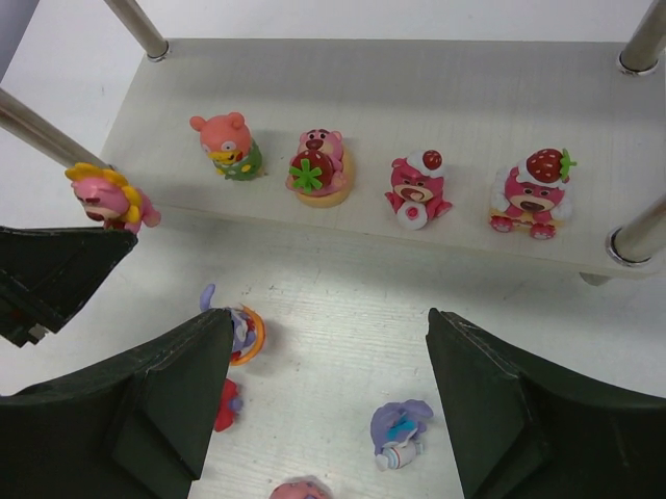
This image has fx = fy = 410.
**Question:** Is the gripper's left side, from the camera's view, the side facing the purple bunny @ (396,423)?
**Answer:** No.

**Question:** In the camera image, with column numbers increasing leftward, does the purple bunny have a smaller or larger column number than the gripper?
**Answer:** Smaller.

